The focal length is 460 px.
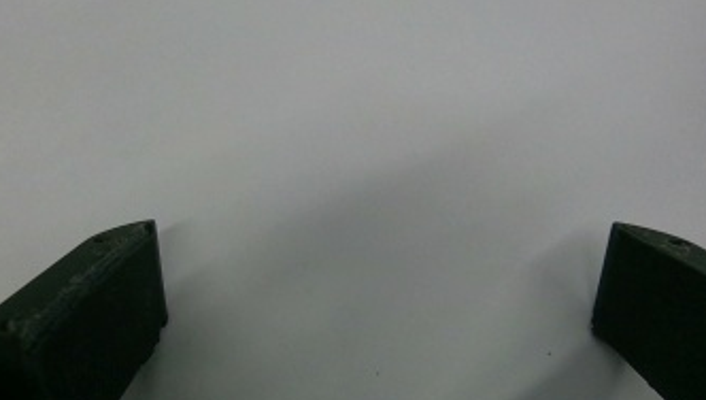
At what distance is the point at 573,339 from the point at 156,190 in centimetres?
10.2

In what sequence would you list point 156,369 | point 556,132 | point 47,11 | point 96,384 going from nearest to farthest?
point 96,384
point 156,369
point 556,132
point 47,11

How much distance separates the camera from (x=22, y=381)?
0.05m

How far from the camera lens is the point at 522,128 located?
12.4 cm

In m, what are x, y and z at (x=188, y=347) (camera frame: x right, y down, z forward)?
(-0.035, 0.031, 0.096)

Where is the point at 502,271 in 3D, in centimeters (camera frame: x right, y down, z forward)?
(3.4, 1.6, 10.5)

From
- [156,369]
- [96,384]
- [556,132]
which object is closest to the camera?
[96,384]

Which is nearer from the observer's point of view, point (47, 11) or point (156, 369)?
point (156, 369)

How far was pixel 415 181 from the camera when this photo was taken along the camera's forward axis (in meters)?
0.12

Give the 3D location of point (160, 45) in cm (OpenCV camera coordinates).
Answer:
(-5.8, -4.7, 13.8)

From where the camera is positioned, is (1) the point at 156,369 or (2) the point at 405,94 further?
(2) the point at 405,94

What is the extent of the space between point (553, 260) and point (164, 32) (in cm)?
12.7

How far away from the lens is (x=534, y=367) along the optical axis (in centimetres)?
9.5

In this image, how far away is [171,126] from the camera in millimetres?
124

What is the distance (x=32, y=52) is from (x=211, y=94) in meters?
0.06

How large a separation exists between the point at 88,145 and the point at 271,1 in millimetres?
72

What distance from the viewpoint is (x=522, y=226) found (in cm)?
11.1

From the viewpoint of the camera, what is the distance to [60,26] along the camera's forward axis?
0.466 feet

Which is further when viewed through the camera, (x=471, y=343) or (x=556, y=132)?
(x=556, y=132)

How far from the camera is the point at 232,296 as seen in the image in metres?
0.10

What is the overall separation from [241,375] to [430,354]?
1.56 inches

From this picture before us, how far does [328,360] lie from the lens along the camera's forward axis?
0.10m

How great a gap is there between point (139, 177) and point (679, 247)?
11.4 centimetres
